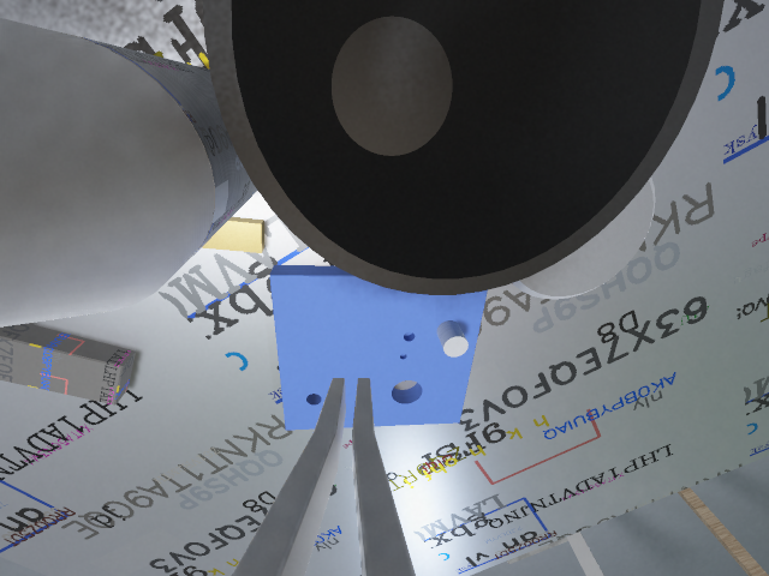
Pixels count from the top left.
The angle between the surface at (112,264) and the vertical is 26°.
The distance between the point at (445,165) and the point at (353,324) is 10.9cm.
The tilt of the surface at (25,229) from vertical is 26°.
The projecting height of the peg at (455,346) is 1.8cm.
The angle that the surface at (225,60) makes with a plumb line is 90°.
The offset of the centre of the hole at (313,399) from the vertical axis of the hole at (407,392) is 6.5cm.
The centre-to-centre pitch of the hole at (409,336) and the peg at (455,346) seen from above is 2.6cm.
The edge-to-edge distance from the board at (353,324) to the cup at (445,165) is 5.7cm.
